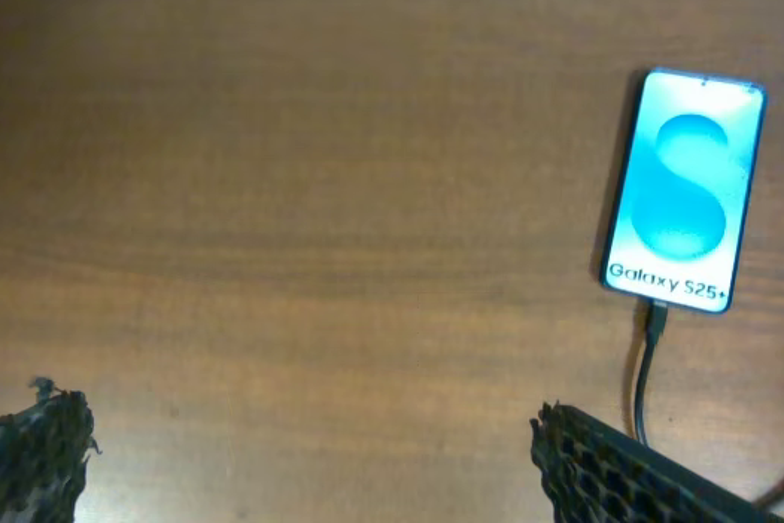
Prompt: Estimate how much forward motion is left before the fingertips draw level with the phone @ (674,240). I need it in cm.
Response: The phone @ (674,240) is 21.6 centimeters ahead.

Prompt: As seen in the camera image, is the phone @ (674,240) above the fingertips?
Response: Yes.

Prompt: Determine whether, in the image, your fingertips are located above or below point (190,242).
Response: The fingertips appear below point (190,242) in the image.

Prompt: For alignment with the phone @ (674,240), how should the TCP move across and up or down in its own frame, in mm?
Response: Shift 231 millimeters to the right and 58 millimeters down.

